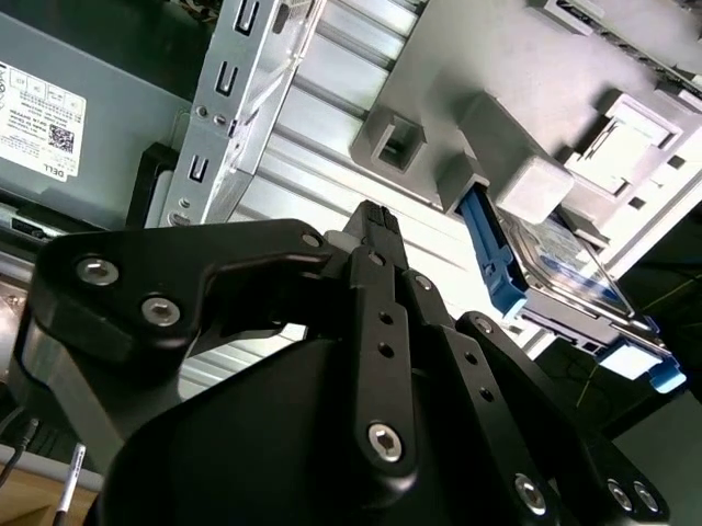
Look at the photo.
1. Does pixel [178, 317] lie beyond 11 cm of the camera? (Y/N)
N.
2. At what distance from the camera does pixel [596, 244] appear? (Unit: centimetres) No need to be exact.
33 cm.
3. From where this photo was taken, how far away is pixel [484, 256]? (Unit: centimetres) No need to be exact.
26 cm.
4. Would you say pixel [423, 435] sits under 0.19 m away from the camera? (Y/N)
Y.
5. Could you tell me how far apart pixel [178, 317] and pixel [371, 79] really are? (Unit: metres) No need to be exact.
0.28 m.
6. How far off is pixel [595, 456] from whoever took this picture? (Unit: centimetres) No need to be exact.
9 cm.
